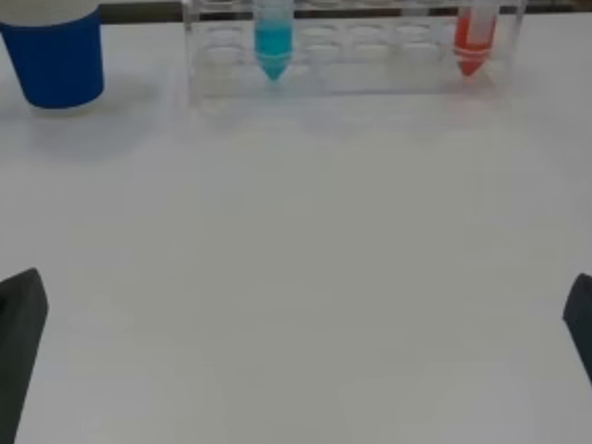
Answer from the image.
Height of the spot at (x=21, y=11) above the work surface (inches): 3.0
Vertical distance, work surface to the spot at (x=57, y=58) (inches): 1.8
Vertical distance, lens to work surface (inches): 8.8
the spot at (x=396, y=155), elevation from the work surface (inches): 0.0
